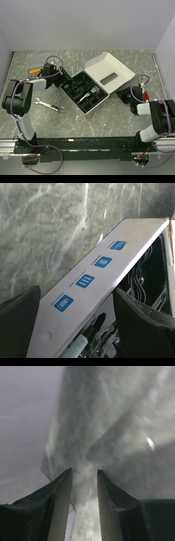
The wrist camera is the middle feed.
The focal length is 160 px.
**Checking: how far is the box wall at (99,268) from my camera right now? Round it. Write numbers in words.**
Six inches

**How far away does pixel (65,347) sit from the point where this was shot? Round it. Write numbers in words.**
Five inches

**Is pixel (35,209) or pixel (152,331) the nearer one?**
Pixel (152,331)

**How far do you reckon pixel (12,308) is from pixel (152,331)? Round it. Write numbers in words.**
Three inches

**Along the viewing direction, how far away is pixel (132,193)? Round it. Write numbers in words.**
Nine inches

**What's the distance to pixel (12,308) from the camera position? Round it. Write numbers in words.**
Four inches

